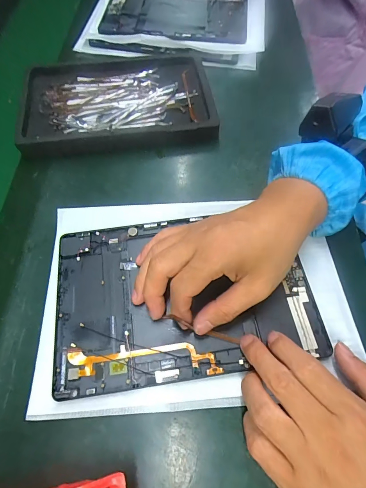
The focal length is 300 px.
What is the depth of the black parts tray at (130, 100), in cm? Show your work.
Endpoints: (16, 127), (216, 108)
Actual span: about 26.6 cm
Span in pixels = sqrt((216 - 16)^2 + (127 - 108)^2) = 201 px
Depth = focal length * actual span / span in pixels = 300 * 26.6 / 201 = 39.7 cm
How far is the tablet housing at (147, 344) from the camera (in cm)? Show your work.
Endpoints: (53, 357), (322, 320)
Actual span: about 25.7 cm
Span in pixels = sqrt((322 - 53)^2 + (357 - 320)^2) = 272 px
Depth = focal length * actual span / span in pixels = 300 * 25.7 / 272 = 28.3 cm
